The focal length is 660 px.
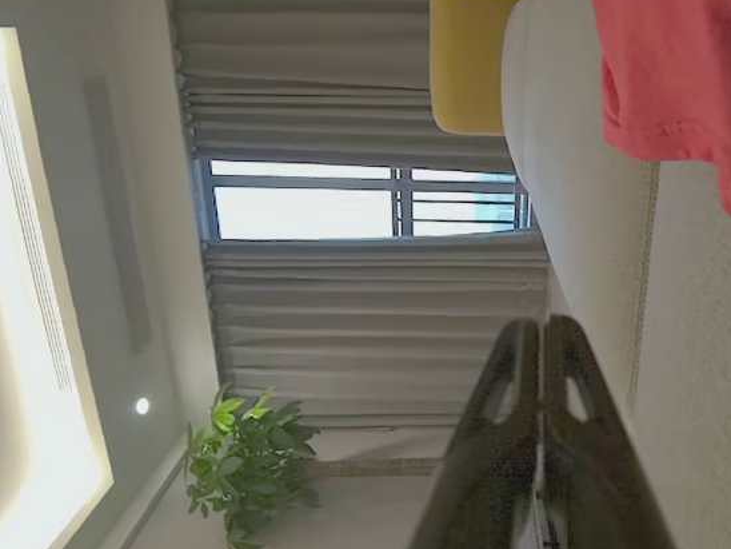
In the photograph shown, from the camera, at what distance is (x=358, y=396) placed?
4421 mm

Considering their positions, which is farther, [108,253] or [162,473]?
[162,473]

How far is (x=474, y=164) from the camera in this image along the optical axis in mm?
3800

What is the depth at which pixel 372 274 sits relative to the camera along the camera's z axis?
414.0 cm

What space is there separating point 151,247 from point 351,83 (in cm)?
149.3

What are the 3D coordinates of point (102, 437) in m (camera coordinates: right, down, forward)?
(-1.289, 0.823, 3.698)

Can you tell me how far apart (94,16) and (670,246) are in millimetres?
3775

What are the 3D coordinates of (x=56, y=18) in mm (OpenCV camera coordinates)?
(-1343, -1145, 3336)

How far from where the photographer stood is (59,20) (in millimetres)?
3353

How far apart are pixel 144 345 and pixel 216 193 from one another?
0.973 meters

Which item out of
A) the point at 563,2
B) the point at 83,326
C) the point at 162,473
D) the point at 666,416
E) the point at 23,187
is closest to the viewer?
the point at 666,416

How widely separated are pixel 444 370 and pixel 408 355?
252mm

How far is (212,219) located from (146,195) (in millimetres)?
387

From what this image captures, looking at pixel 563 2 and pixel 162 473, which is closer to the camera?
pixel 563 2

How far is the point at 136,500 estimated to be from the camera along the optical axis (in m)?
4.007

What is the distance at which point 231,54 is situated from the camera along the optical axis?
12.477ft

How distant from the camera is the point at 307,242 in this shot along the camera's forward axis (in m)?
4.148

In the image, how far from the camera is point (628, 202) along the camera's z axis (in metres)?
0.567

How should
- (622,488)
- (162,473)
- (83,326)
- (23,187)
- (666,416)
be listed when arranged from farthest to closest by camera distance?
(162,473), (83,326), (23,187), (666,416), (622,488)

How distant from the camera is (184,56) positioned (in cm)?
385.1

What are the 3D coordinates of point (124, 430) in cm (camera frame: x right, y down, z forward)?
(-128.4, 86.2, 401.3)

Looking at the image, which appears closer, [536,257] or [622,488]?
[622,488]

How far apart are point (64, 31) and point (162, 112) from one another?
2.025 ft
